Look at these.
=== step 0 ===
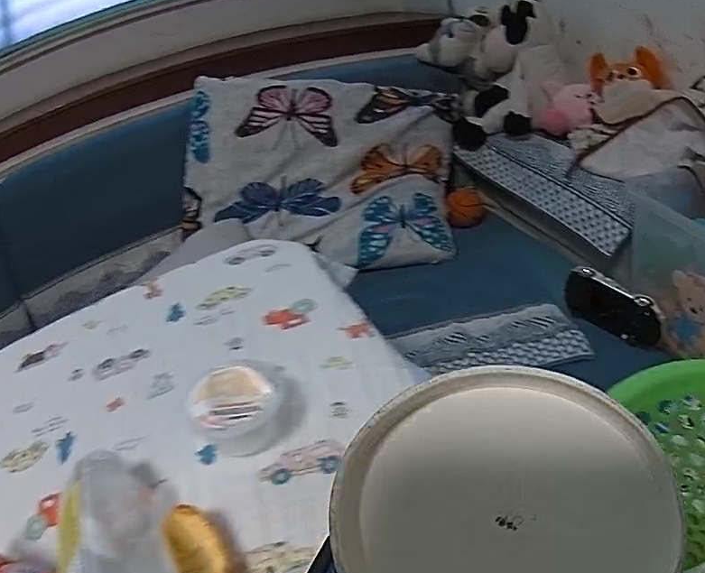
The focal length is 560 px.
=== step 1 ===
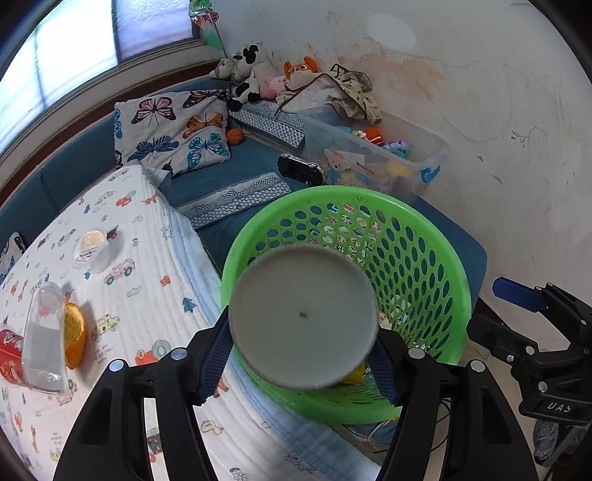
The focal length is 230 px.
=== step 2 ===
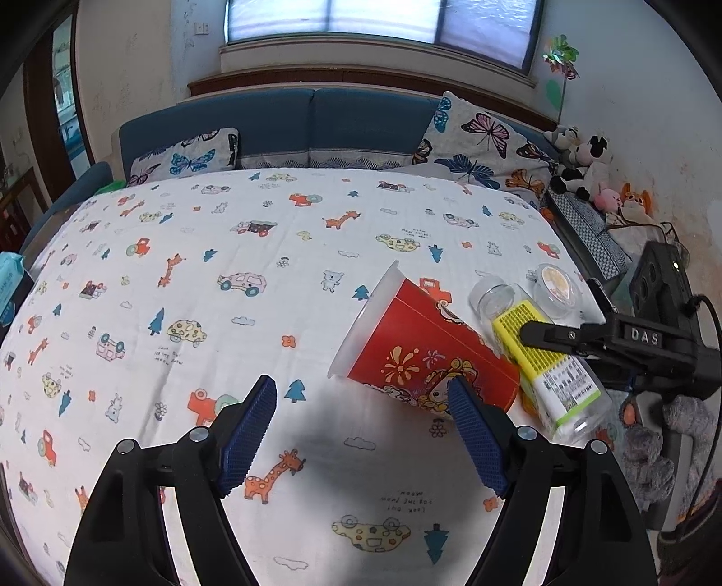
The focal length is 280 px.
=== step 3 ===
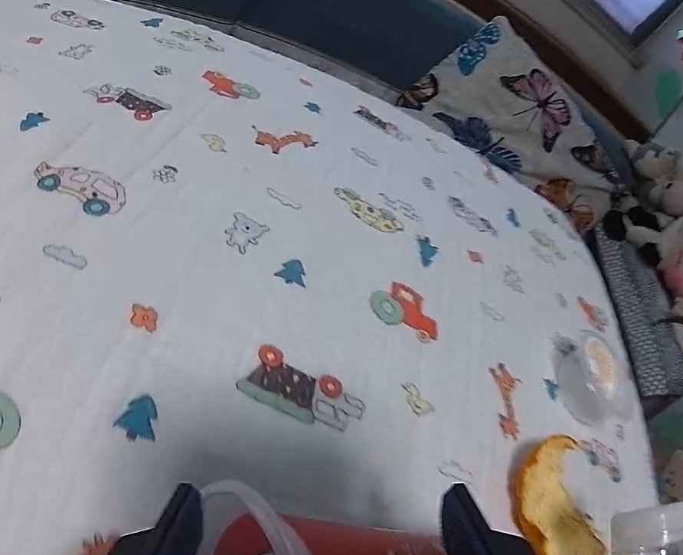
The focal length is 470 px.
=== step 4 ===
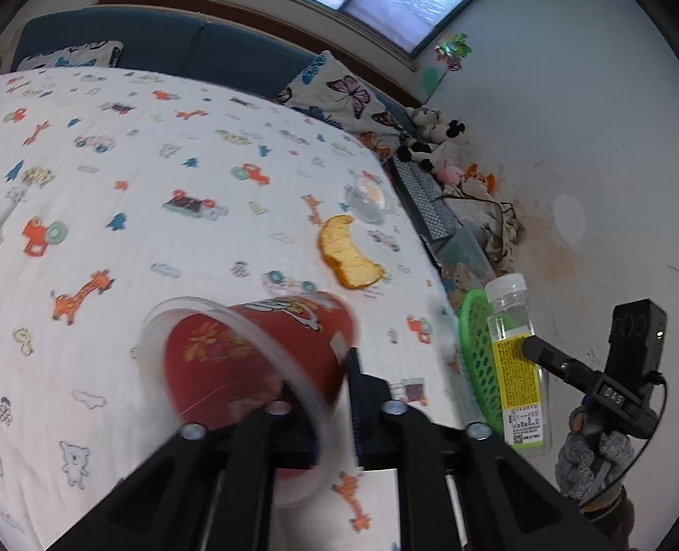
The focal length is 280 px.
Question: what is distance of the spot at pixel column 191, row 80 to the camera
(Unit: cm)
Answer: It's about 33.6 centimeters away.

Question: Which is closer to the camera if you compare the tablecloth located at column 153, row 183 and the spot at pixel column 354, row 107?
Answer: It's the tablecloth located at column 153, row 183.

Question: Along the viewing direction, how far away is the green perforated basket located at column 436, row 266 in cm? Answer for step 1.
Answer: Somewhere near 25.0 centimeters.

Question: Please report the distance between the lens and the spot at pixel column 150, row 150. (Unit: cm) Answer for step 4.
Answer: 21.3 centimeters.

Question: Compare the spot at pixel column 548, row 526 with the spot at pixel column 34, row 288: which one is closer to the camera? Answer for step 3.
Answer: Pretty sure it's the spot at pixel column 34, row 288.

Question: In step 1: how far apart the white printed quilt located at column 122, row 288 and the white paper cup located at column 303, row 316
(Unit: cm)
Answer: Around 24.0 centimeters, point to point.

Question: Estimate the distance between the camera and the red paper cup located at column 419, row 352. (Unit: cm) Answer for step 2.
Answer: It's about 15.1 centimeters away.

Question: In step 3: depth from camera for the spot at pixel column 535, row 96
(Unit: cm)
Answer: It's roughly 99.3 centimeters from the lens.

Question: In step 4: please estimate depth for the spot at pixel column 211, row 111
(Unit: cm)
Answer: 31.0 centimeters or so.

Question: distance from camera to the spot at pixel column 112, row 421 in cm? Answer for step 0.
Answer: About 38.5 centimeters from the camera.

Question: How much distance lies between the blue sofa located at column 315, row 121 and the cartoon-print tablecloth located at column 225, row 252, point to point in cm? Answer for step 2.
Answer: That's roughly 92.9 centimeters.

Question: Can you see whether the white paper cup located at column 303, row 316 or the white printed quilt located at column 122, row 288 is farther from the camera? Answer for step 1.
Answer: The white printed quilt, I'd say.

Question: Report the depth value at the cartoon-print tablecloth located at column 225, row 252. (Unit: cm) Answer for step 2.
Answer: I'd estimate 28.1 centimeters.

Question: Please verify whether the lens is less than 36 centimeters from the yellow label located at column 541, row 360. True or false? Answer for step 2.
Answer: True

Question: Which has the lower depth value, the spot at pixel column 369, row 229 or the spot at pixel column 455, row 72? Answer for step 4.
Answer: The spot at pixel column 369, row 229 is the nearer one.

